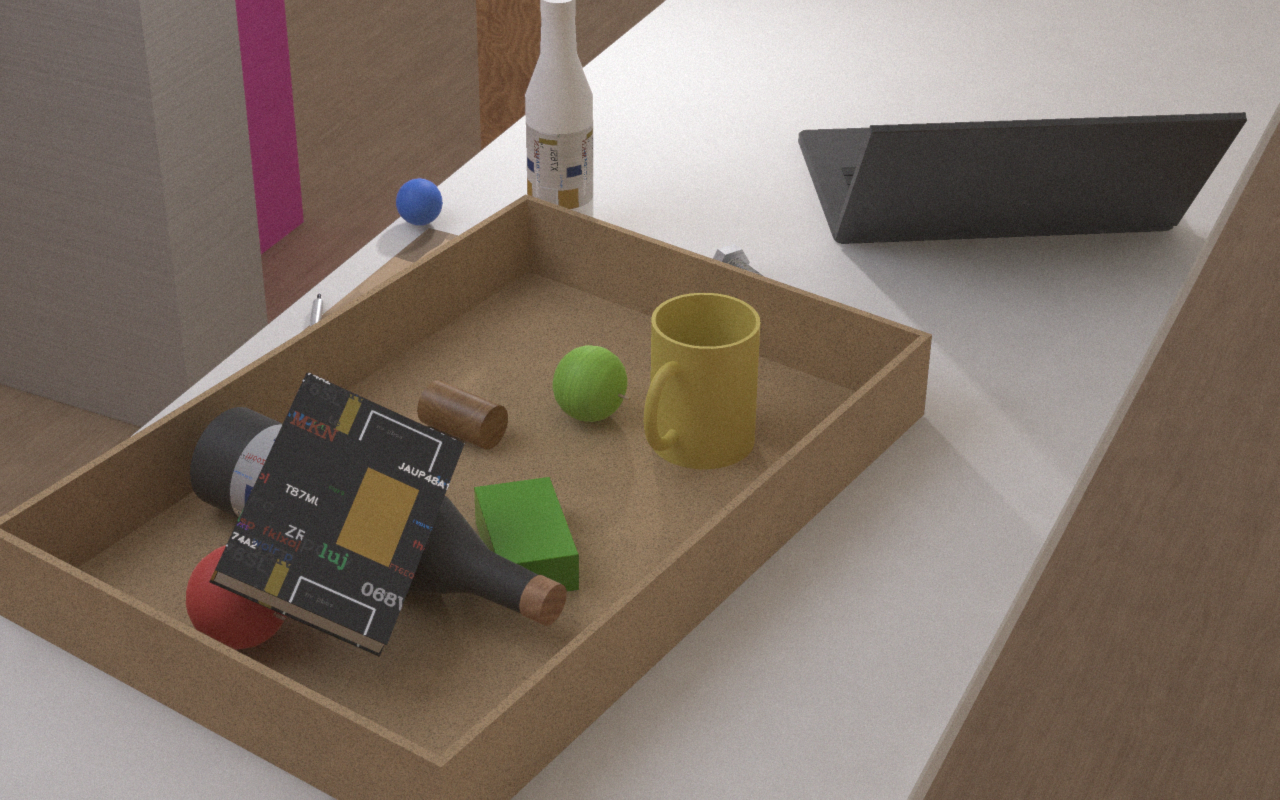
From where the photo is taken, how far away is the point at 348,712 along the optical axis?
1272mm

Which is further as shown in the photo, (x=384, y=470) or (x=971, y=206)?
(x=971, y=206)

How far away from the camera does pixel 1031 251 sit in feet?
6.287

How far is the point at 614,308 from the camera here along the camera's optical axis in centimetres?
181.6

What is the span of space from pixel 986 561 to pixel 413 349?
1.707 ft

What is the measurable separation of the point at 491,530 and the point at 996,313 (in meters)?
0.555

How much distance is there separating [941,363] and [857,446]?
0.193 metres

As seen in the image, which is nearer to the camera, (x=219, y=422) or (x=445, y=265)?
(x=219, y=422)

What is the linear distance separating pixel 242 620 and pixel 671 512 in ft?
1.120

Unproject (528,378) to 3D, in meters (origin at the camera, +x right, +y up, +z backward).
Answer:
(-0.091, 0.018, -1.721)

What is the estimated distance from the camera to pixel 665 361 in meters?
1.578

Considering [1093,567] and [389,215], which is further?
[389,215]

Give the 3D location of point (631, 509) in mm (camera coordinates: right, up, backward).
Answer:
(-6, -82, -1571)

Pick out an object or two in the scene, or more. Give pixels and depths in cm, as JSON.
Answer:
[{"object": "cylinder", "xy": [462, 414], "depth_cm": 162.2}, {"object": "book", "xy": [339, 515], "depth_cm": 139.6}]

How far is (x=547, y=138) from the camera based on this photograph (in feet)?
6.078

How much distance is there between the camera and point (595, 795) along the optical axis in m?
1.323

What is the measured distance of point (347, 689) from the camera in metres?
1.398

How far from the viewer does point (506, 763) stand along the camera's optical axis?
1.298 meters
